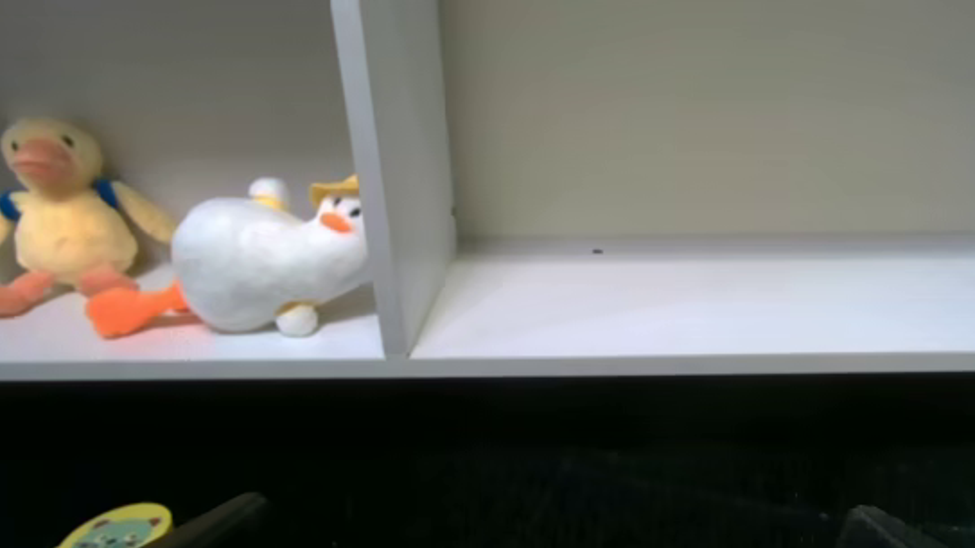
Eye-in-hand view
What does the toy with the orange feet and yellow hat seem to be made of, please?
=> Soft plush fabric
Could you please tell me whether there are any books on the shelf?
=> No, there aren't any.
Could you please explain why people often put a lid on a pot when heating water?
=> A lid traps heat and steam, so the water boils sooner.
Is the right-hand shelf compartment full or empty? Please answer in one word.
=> Empty
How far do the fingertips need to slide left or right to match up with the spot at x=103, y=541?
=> 24.1 centimetres to the left
